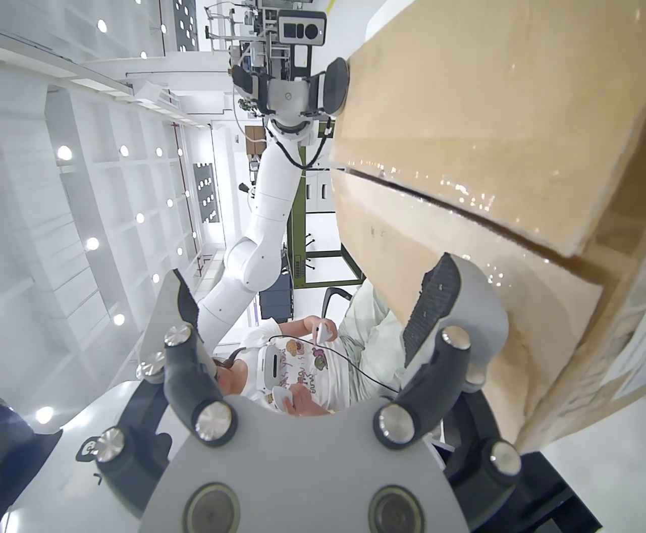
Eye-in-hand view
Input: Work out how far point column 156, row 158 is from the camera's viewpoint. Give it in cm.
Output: From the lens, point column 156, row 158 is about 578.3 cm away.
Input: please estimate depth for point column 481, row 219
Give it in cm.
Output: The depth of point column 481, row 219 is 12.1 cm.
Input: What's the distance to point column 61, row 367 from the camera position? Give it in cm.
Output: Seen from the camera, point column 61, row 367 lies at a depth of 341.2 cm.
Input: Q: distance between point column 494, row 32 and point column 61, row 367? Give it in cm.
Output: As the crow flies, point column 494, row 32 to point column 61, row 367 is 550.0 cm.
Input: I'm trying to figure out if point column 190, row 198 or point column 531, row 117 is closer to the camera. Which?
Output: Comparing point column 190, row 198 with point column 531, row 117, the nearer to the camera is point column 531, row 117.
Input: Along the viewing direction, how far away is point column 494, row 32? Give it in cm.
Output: Looking through the camera, point column 494, row 32 is about 9.3 cm away.
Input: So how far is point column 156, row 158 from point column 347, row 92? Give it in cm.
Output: Measured point to point, point column 156, row 158 and point column 347, row 92 are 712.4 cm apart.
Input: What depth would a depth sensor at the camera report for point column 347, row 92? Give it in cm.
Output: The z-distance from the camera to point column 347, row 92 is 27.6 cm.
